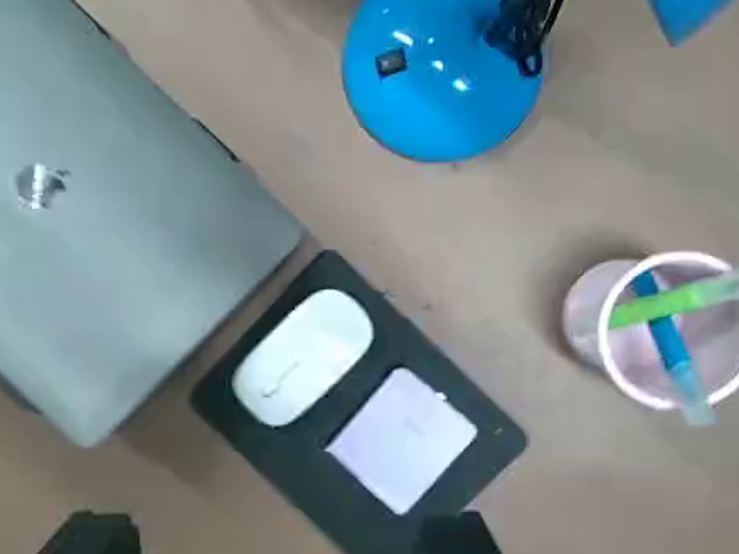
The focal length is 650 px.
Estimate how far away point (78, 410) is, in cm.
42.2
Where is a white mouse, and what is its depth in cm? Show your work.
Position in the image: (327, 332)
Opposite edges: (249, 411), (356, 304)
Size in pixels = √((356 - 249)² + (411 - 304)²) = 151 px
Physical size ≈ 11.1 cm
Distance from the camera = focal length · physical size / size in pixels = 650 · 11.1 / 151 = 47.8 cm
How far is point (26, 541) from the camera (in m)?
0.53
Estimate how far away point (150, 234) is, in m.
0.45
